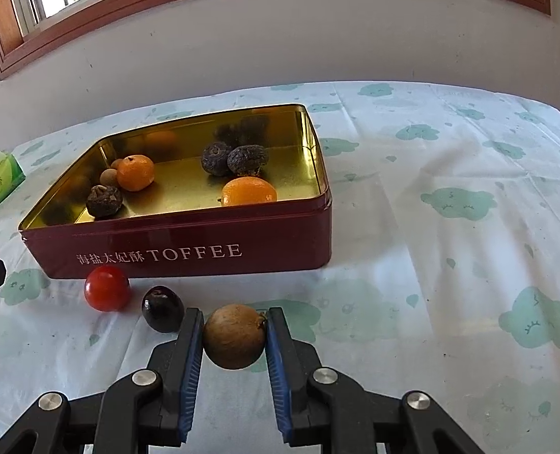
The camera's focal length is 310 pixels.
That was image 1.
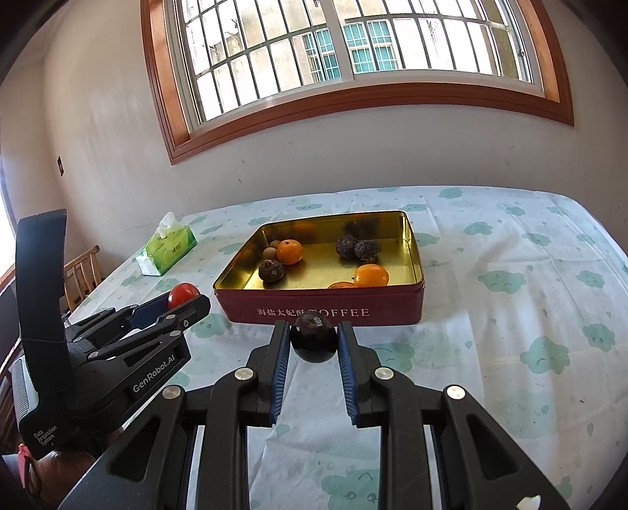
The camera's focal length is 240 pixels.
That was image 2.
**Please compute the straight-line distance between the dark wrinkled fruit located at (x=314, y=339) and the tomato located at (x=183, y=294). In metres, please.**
I get 0.131 m.

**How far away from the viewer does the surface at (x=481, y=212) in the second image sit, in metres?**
That's 0.392 m.

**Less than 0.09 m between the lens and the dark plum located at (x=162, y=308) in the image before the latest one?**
No.

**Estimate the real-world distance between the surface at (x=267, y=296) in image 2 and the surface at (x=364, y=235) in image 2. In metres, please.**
0.203 m

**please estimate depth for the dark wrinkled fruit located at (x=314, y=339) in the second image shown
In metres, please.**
The camera is 0.112 m from the dark wrinkled fruit located at (x=314, y=339) in the second image shown.

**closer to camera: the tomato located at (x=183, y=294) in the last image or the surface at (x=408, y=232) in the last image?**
Should be the tomato located at (x=183, y=294) in the last image.

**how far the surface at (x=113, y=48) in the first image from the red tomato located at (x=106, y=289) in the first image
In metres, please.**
Estimated: 0.705 m.

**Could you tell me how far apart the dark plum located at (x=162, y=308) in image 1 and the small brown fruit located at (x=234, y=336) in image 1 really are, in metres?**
It comes to 0.072 m.

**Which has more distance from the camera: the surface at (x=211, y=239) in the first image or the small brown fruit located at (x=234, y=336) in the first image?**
I'd go with the surface at (x=211, y=239) in the first image.

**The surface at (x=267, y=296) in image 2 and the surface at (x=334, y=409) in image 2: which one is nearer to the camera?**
The surface at (x=334, y=409) in image 2, I think.

